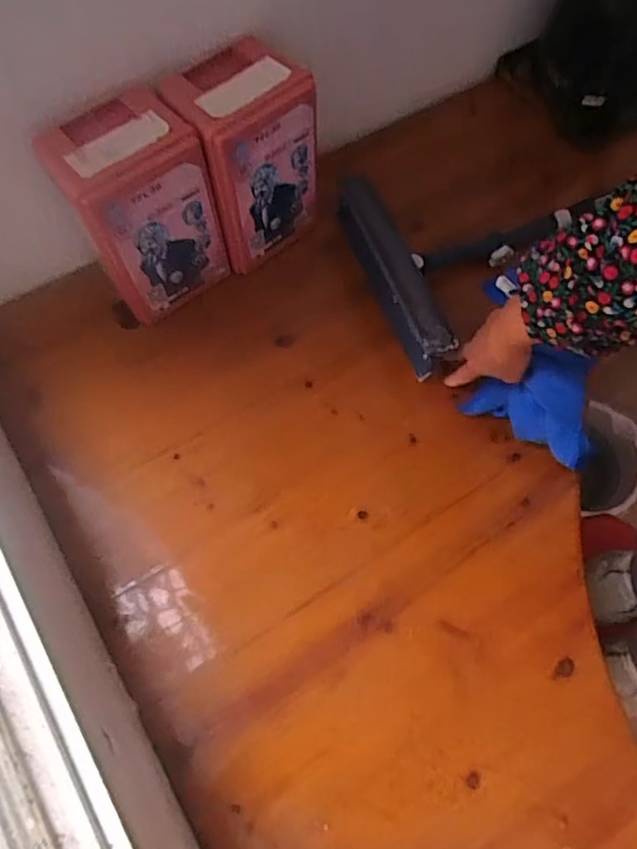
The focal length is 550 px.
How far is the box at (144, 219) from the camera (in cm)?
62.0
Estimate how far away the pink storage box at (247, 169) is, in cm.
64.9
